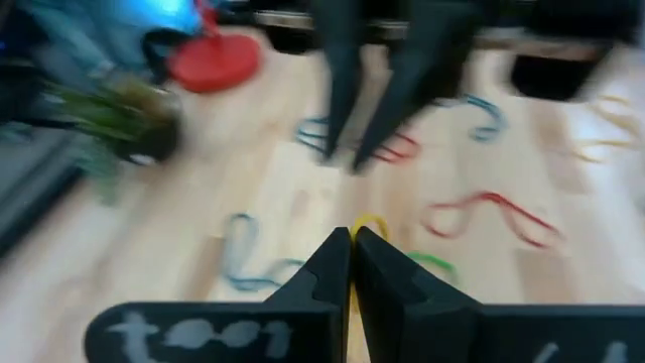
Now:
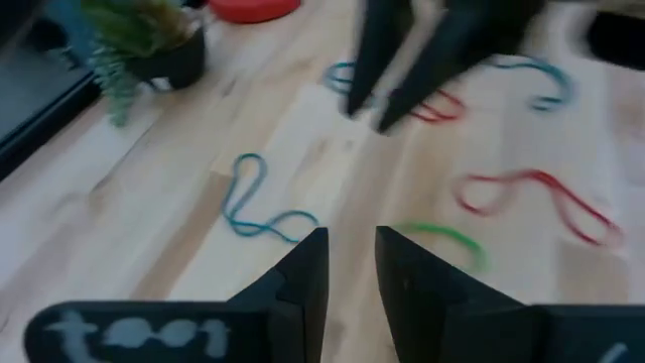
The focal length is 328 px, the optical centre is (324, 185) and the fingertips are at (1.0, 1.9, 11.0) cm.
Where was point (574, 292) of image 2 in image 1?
[535, 293]
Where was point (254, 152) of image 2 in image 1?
[242, 212]
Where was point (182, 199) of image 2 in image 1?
[181, 266]
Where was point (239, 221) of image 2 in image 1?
[239, 278]
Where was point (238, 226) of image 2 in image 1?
[239, 283]
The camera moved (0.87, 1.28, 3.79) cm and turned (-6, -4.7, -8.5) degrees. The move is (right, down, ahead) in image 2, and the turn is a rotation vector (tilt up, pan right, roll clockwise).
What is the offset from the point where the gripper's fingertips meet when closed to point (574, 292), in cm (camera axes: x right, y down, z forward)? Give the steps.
In image 1: (535, 293)
Lens distortion: small, but there's too little parallax to triangulate reliably
Depth by eye ≈ 22.8 cm
Right of the camera ≈ 17.7 cm
Down from the camera ≈ 7.6 cm
Offset = (right, down, depth) − fingertips = (17.7, 7.6, 22.8) − (1.0, 1.9, 11.0) = (16.7, 5.7, 11.8) cm
Is that point where the fingertips would close? no
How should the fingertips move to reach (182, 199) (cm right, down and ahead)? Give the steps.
In image 1: (181, 266)
Lens distortion: small
Corrected for the turn = (181, 266) rotated by (6, 4.7, 8.5) degrees = (207, 210)
Disparity in x = 207 − 182 = 25 px
Pixels from centre = 207 − 324 = -117 px
Depth = (focal length × move right − pixels from centre × move ahead) ÷ disparity = (328 × 0.87 − (-117) × 3.79) ÷ 25 = (285.36 − (-443.43)) ÷ 25 = 728.79 ÷ 25 = 29.2 cm
Right of the camera = (x − centre x) × depth ÷ focal length = (182 − 324) × 29.2 ÷ 328 = -12.6 cm
Down from the camera = (y − centre y) × depth ÷ focal length = (199 − 185) × 29.2 ÷ 328 = 1.2 cm
Offset = (right, down, depth) − fingertips = (-12.6, 1.2, 29.2) − (1.0, 1.9, 11.0) = (-13.6, -0.7, 18.2) cm
Is that point where the fingertips would close? no
